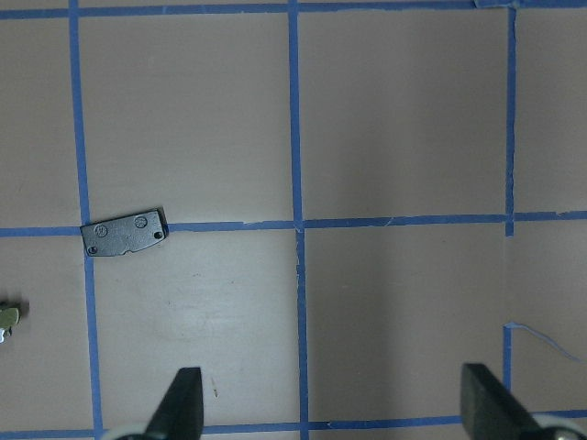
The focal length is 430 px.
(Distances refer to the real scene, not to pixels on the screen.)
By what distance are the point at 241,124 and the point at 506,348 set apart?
40.4 cm

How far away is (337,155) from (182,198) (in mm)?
182

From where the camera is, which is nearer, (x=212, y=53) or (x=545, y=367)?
(x=212, y=53)

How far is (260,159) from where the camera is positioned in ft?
1.572

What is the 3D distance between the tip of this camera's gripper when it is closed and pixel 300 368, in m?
0.356

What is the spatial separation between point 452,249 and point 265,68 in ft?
0.971

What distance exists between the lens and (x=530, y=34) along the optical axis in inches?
18.72

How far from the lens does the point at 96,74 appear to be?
1.535 feet

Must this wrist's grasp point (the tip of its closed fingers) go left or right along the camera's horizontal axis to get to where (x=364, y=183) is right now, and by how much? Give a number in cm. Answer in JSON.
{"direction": "right", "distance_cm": 6.6}

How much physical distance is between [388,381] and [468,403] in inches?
15.26

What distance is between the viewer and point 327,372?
49.9 centimetres

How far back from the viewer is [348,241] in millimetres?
488

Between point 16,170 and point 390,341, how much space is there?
0.467 metres

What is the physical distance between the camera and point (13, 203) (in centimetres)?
47.6

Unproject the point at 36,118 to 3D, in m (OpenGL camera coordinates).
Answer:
(-0.288, 0.114, -0.470)

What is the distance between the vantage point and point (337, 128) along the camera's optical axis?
0.479 metres

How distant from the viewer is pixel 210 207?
48.2 cm

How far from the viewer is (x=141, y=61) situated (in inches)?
18.43

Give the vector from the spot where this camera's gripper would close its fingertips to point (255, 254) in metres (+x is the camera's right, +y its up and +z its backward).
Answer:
(-0.059, 0.020, -0.327)

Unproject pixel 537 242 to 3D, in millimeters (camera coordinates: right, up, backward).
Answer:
(281, -24, -493)

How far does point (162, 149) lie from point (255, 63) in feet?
0.462

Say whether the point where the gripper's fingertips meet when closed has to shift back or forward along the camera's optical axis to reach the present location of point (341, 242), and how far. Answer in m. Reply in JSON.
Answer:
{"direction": "forward", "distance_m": 0.328}

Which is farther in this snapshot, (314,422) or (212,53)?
(314,422)

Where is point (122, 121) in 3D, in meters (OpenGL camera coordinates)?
(-0.193, 0.112, -0.473)
